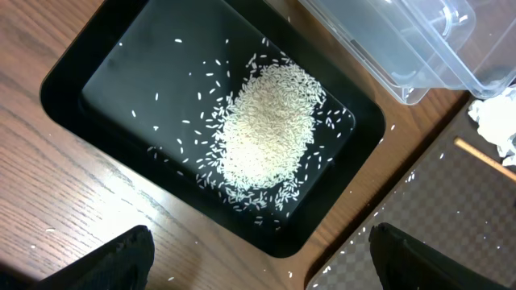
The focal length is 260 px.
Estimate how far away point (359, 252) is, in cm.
33.1
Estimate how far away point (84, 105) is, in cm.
24.4
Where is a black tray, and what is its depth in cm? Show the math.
Pixel: (124, 63)
Endpoints: (92, 19), (350, 181)
Size in pixels = √((350 - 92)² + (181 - 19)²) = 305 px
Real size ≈ 27.5 cm
Distance from the camera = focal length · real size / size in pixels = 260 · 27.5 / 305 = 23.4 cm
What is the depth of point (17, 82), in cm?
23.2
